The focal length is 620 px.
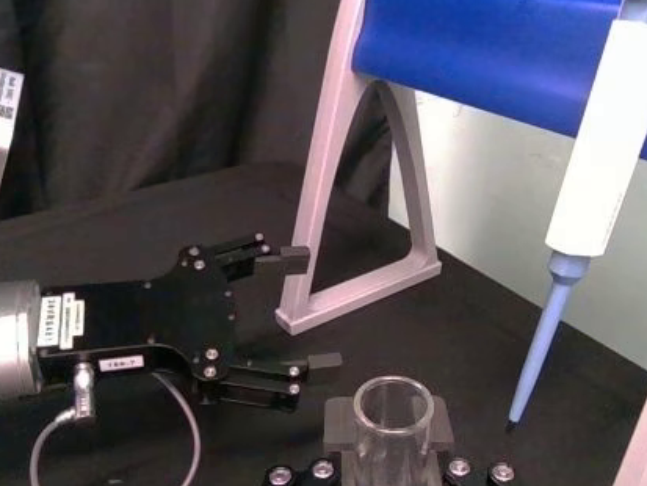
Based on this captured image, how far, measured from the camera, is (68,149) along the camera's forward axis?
0.76m

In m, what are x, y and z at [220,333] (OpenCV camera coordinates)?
(-0.053, 0.047, 0.324)

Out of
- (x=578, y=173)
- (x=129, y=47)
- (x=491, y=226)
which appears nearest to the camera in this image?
(x=578, y=173)

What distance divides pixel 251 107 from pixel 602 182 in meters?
0.62

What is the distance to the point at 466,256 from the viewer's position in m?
1.04

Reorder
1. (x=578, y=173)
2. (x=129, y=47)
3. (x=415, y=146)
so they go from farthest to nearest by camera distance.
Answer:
(x=129, y=47), (x=415, y=146), (x=578, y=173)

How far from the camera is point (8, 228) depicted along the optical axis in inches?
27.03

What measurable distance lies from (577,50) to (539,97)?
0.03m

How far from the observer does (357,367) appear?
1.543 feet

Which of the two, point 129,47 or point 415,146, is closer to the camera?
point 415,146

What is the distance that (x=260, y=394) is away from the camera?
31.6 centimetres

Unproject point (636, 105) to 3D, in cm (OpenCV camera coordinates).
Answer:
(13.1, -5.7, 25.1)

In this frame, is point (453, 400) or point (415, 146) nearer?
point (453, 400)

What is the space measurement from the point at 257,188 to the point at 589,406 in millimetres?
464

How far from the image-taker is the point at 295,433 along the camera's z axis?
1.354 ft

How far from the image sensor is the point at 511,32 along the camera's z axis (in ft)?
1.07

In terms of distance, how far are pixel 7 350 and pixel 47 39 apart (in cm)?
51.4

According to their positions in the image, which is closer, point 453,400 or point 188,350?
point 188,350

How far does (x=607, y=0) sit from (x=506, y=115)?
75mm

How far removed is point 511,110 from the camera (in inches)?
13.00

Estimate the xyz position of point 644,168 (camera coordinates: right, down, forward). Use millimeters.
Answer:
(387, -90, 727)

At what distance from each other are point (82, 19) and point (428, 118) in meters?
0.55

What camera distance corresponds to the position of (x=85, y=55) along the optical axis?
0.71 metres
